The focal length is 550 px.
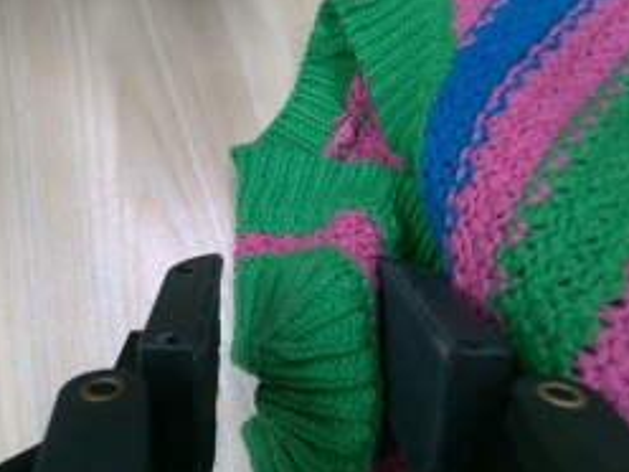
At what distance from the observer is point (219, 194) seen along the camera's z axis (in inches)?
6.08

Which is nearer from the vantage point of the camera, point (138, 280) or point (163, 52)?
point (138, 280)

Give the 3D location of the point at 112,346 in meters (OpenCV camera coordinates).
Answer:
(-0.055, 0.030, 0.144)

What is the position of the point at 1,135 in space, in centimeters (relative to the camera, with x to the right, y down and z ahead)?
(-10.7, -3.5, 17.7)

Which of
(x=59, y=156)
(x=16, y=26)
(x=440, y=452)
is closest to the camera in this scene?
(x=440, y=452)

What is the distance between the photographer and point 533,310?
0.081 metres

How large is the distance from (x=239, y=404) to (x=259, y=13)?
11.8 centimetres

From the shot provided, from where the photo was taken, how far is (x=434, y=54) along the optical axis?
122mm

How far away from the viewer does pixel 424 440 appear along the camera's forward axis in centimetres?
7.4

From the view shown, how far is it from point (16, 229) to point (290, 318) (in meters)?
0.115

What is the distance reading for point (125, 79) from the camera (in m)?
0.175

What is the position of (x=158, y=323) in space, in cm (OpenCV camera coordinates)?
(-2.2, 1.2, 7.4)

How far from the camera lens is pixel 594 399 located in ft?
0.218

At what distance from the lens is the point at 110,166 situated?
0.540 feet

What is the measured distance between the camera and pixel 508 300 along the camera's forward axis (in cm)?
8.1

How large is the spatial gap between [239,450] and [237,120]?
91mm

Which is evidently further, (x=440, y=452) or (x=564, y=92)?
(x=564, y=92)

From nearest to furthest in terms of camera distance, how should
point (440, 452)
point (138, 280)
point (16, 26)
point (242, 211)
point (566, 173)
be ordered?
point (440, 452) < point (566, 173) < point (242, 211) < point (138, 280) < point (16, 26)

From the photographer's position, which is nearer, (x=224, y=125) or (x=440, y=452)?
(x=440, y=452)

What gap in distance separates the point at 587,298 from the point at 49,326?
0.133 metres

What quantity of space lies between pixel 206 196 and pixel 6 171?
0.243ft

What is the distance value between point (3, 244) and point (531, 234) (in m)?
0.149

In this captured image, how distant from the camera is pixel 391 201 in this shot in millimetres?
106
